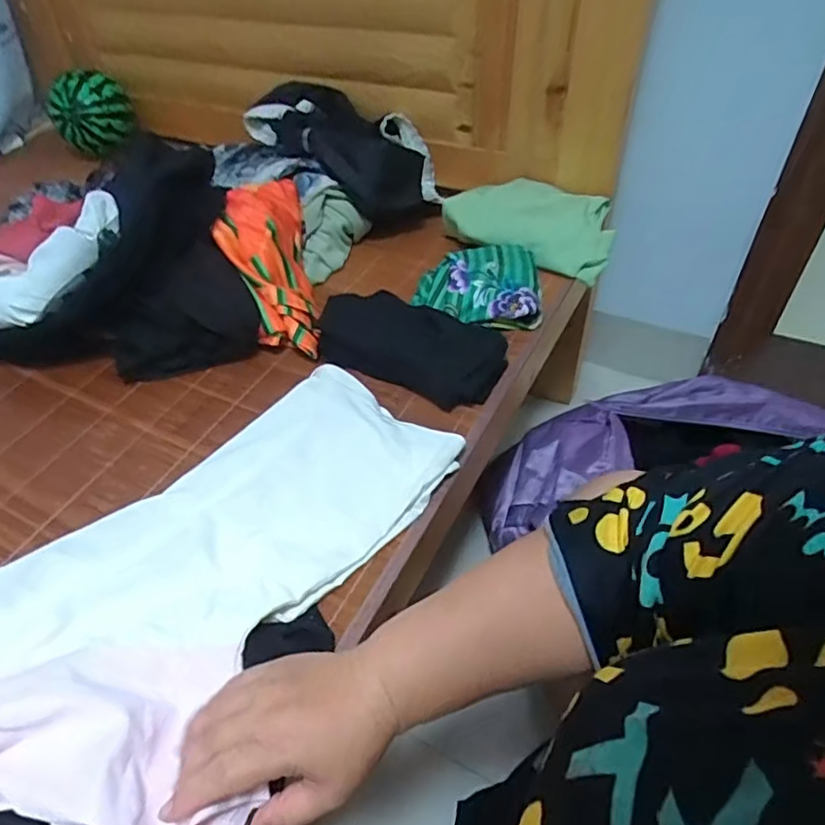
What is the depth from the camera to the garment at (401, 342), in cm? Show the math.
Opposite edges: (320, 316), (500, 379)
True span parallel to the image plane ≈ 20.2 cm
Span in pixels = √((500 - 320)² + (379 - 316)²) = 191 px
Focal length ≈ 590 px
Distance from the camera = focal length · true span / span in pixels = 590 · 20.2 / 191 = 62.4 cm
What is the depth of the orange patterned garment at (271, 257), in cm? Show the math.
Opposite edges: (285, 178), (310, 358)
True span parallel to the image plane ≈ 22.0 cm
Span in pixels = √((310 - 285)² + (358 - 178)²) = 182 px
Distance from the camera = focal length · true span / span in pixels = 590 · 22.0 / 182 = 71.3 cm
